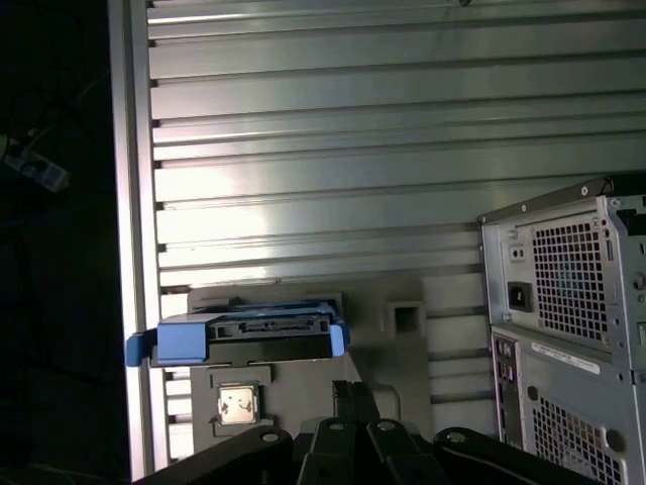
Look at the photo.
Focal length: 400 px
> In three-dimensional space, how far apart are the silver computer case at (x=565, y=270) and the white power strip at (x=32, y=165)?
140.4 cm
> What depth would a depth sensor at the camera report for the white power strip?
118.2 cm
